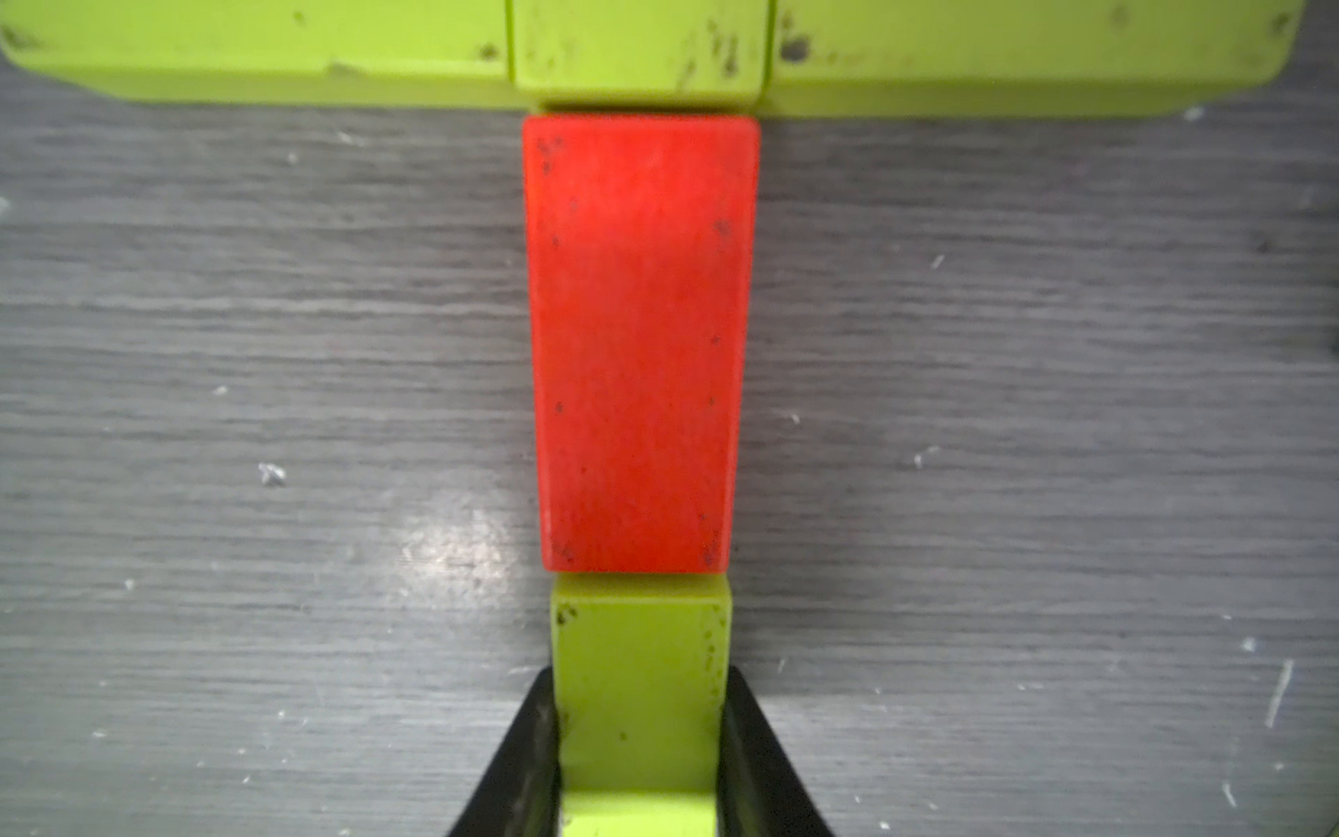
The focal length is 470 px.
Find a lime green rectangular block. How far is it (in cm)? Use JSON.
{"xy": [634, 806], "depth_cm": 7.9}
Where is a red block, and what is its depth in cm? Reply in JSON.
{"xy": [644, 443], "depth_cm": 6.4}
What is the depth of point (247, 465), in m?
0.083
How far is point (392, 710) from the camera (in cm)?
9.9
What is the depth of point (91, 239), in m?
0.072
